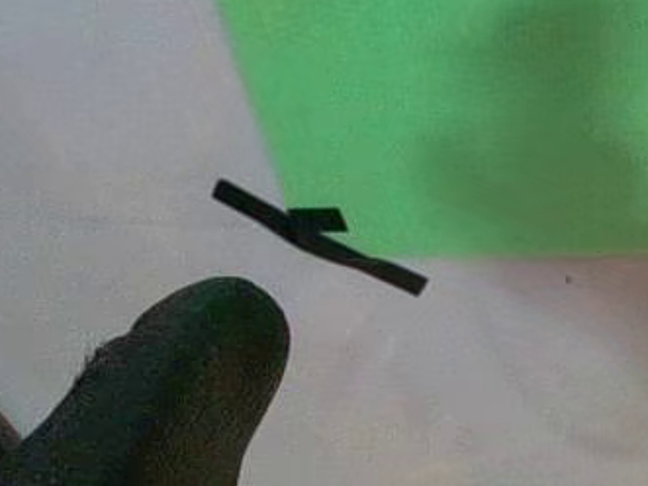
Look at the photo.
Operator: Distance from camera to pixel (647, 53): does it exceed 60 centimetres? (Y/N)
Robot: N
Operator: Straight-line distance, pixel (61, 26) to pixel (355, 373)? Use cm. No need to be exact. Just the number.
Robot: 26
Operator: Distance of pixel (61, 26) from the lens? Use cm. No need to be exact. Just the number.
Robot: 39
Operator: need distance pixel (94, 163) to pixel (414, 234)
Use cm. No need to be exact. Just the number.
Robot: 17
